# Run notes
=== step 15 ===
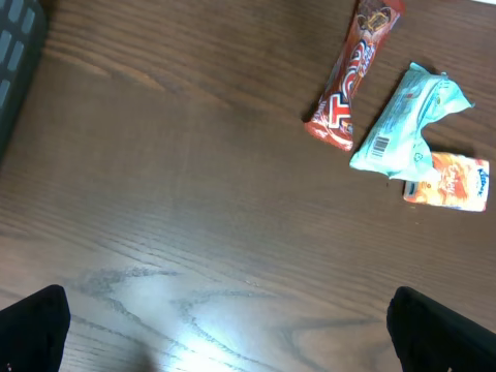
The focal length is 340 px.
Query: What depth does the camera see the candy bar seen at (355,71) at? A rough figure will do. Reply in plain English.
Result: The distance between the lens and the candy bar seen at (355,71) is 34 centimeters.
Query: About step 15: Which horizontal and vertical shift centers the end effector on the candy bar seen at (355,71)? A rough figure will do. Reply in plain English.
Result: In the wrist camera view, aligning the jaws with the candy bar seen at (355,71) takes a move of 13 centimeters right and 3 centimeters up.
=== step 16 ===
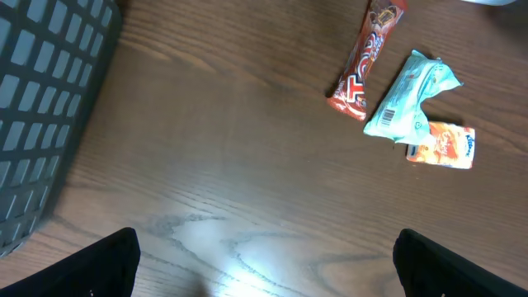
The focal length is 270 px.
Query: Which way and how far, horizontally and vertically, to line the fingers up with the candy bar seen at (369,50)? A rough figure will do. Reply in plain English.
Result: To point right at the candy bar seen at (369,50), I need to shift 13 centimeters right and 4 centimeters up.
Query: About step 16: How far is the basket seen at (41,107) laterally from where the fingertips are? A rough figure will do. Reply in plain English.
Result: The horizontal offset in the image from the tool tip to the basket seen at (41,107) is 21 centimeters left.
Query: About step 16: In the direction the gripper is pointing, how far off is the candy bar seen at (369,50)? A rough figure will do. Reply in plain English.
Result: Along the gripper's pointing direction, the candy bar seen at (369,50) lies ahead of the fingertips by 29 centimeters.
